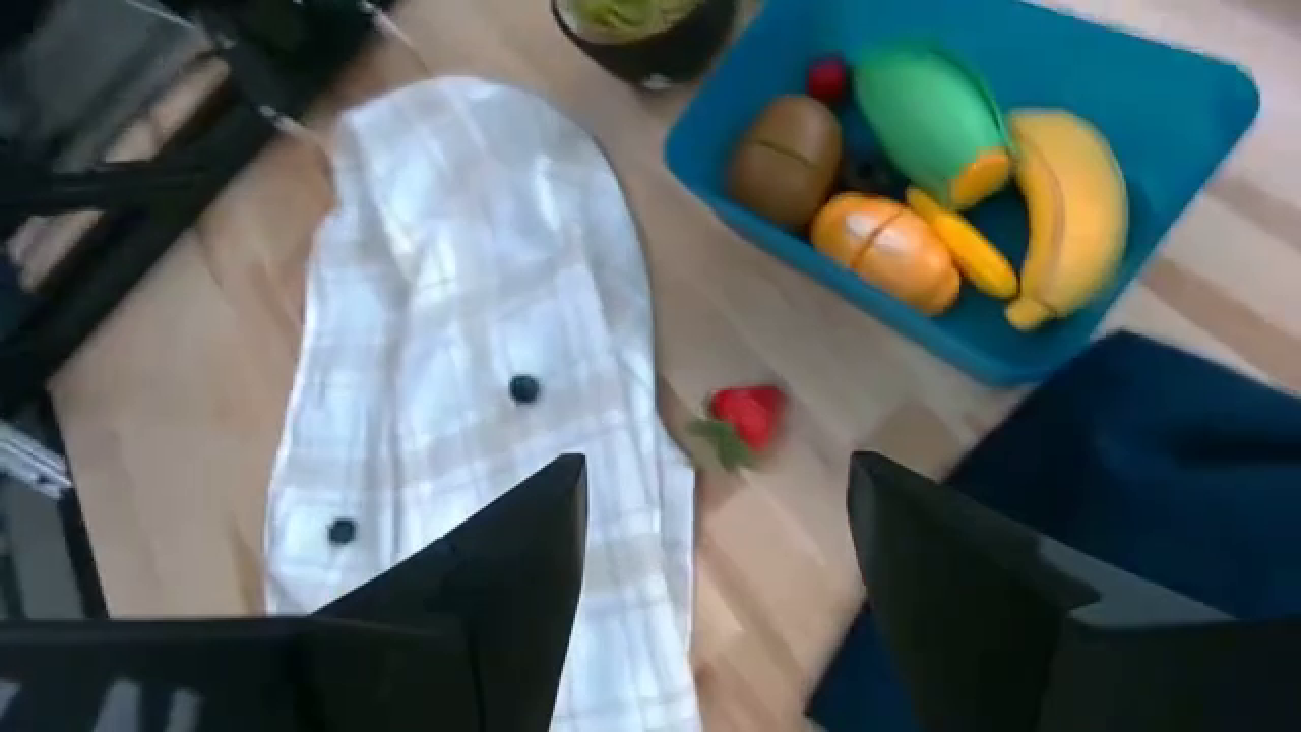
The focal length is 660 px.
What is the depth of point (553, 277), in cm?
34.4
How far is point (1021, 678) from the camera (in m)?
0.063
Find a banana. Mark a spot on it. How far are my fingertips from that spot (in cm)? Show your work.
Where the fingertips would meet: pixel (728, 480), depth: about 10.9 cm
Banana: pixel (1076, 194), depth: about 25.7 cm
Forward = object depth - fingertip depth = 25.7 - 10.9 = 14.8 cm
Right of the fingertips: about 15.1 cm
Down from the fingertips: about -8.6 cm
Distance = sqrt(forward^2 + right^2 + down^2) = sqrt(14.8^2 + 15.1^2 + (-8.6)^2) = 22.8 cm
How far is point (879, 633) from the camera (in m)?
0.270
